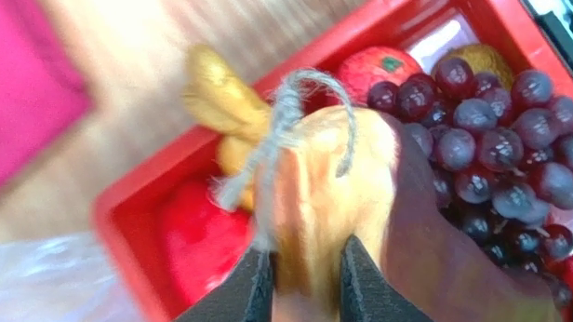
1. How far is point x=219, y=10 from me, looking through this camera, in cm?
From the viewpoint of this photo, point x=219, y=10 is 45.0 cm away.
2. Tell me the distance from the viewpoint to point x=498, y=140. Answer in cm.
Point x=498, y=140 has a depth from the camera of 27.8 cm.
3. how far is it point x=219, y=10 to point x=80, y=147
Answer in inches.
The real-world distance between point x=219, y=10 and point x=80, y=147 is approximately 6.2 in.
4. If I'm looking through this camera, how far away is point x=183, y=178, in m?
The depth of point x=183, y=178 is 0.409 m.
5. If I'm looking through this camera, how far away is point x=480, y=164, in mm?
The depth of point x=480, y=164 is 292 mm.
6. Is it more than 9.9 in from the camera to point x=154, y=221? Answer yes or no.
Yes
